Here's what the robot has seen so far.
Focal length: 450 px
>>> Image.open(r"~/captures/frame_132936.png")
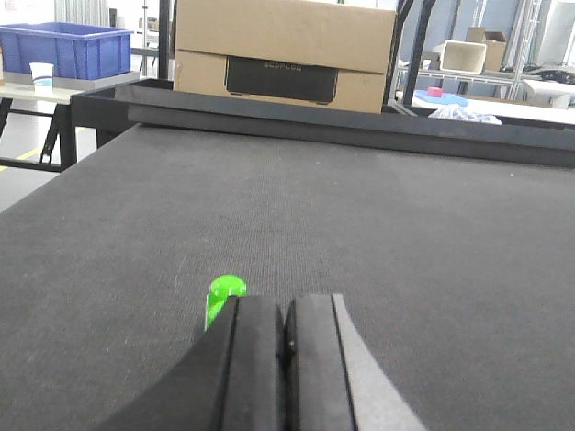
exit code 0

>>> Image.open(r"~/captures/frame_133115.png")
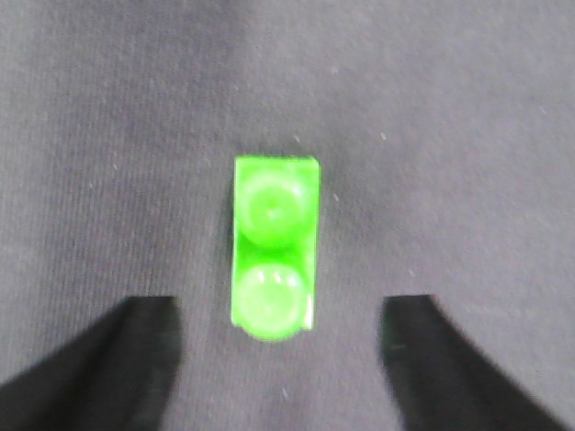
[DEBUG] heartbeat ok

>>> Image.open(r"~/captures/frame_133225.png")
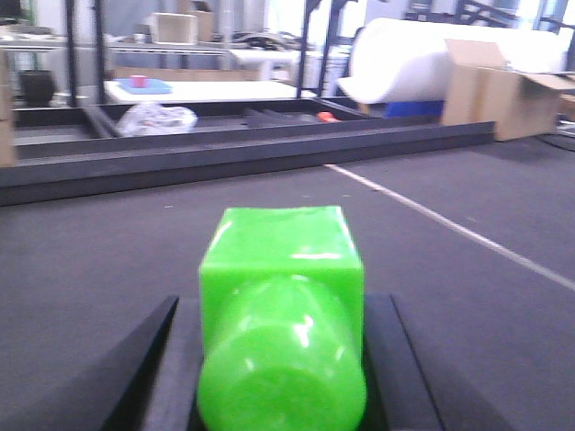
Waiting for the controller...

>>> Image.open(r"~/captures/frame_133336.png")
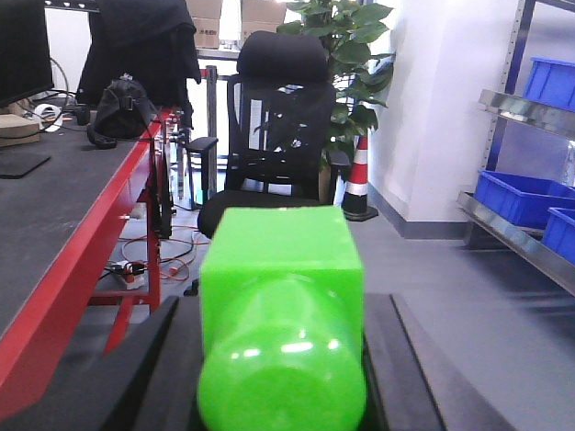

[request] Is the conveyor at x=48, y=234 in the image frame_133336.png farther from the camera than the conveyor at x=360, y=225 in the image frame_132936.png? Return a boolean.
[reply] True
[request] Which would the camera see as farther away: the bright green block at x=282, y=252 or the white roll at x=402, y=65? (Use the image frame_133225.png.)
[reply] The white roll
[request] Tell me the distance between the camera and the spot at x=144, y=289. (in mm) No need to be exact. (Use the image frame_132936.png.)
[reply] About 400 mm
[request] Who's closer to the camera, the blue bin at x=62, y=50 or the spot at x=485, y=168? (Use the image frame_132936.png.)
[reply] The spot at x=485, y=168
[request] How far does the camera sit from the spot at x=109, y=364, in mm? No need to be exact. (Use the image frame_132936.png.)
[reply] About 316 mm
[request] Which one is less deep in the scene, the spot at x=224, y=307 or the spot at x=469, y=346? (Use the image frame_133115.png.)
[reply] The spot at x=469, y=346
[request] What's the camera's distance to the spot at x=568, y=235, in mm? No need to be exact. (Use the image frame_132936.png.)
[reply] About 640 mm
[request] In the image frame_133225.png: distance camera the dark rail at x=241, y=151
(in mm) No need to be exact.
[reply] About 1049 mm
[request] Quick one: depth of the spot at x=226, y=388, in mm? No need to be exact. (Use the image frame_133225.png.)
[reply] About 83 mm
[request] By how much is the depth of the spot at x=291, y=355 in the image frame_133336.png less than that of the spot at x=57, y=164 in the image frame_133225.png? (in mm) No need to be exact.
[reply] 802 mm
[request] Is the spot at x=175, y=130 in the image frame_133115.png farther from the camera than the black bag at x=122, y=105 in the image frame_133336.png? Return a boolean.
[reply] False
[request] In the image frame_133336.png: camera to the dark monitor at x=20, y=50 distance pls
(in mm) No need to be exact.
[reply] About 1066 mm
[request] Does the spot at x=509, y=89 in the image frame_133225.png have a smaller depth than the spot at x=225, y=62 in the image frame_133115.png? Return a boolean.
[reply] False
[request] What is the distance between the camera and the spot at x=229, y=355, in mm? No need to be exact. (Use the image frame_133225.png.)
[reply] About 85 mm
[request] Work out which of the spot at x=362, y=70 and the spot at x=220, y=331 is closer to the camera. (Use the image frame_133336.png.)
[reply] The spot at x=220, y=331
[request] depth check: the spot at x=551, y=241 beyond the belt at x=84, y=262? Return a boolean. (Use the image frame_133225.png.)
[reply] True
